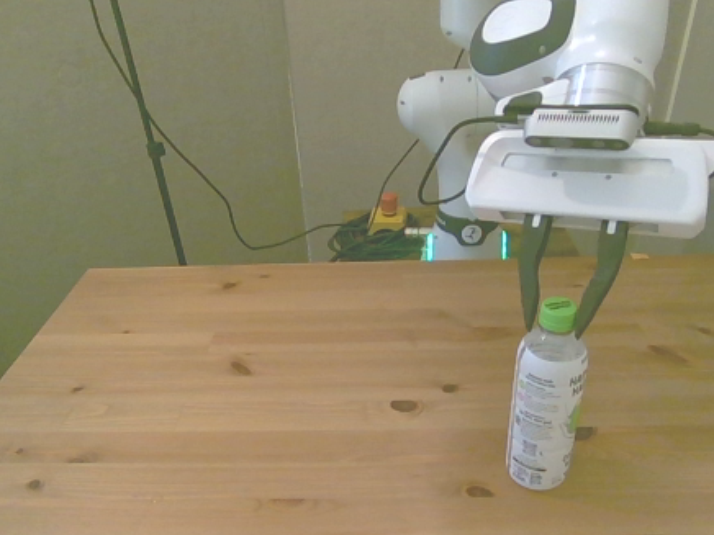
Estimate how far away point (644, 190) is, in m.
0.513
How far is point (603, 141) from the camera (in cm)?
52.8
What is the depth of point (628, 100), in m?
0.523
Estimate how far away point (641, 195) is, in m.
0.512
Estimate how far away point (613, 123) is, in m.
0.528
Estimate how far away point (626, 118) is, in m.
0.521
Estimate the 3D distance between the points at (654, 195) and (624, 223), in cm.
3.9
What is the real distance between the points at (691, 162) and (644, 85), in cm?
8.0
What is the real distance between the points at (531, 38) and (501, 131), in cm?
8.5
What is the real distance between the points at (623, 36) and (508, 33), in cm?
10.0
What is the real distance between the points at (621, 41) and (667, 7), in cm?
6.3
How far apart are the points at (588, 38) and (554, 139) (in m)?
0.089
